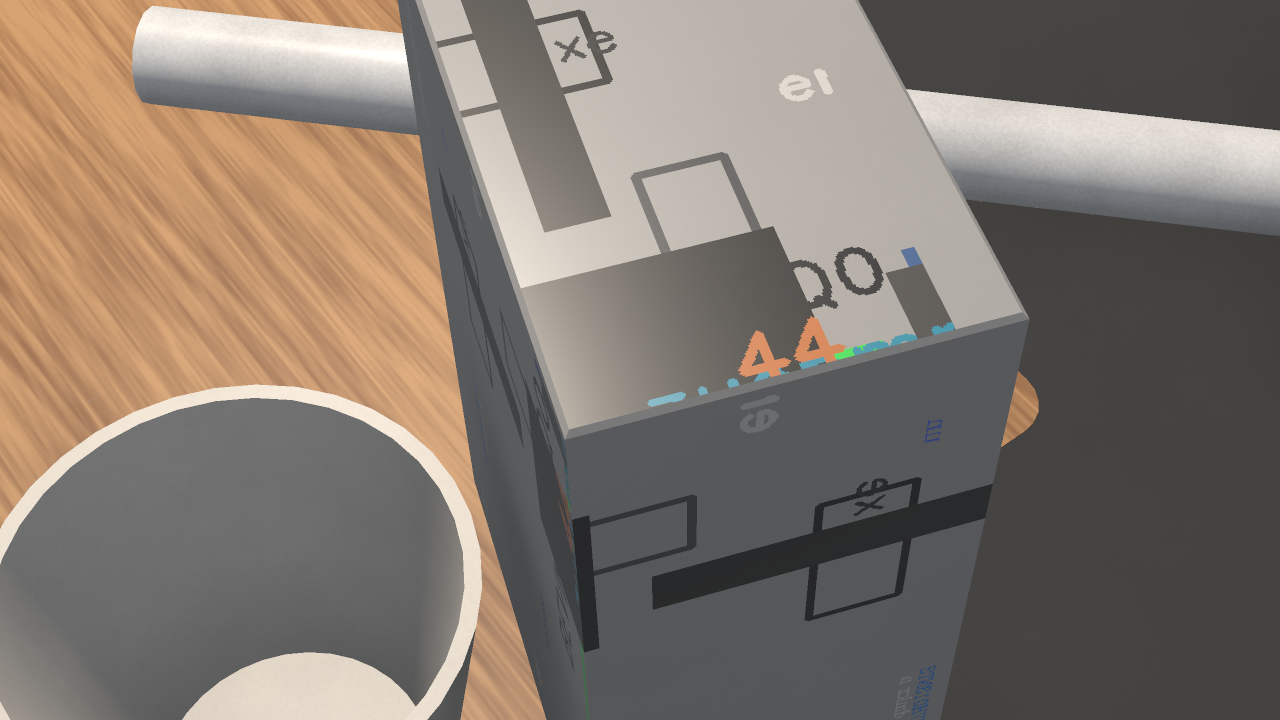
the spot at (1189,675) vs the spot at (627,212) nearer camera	The spot at (627,212)
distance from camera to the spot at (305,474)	37.2cm
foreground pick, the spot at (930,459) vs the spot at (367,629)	The spot at (930,459)
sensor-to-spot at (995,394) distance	26.7cm
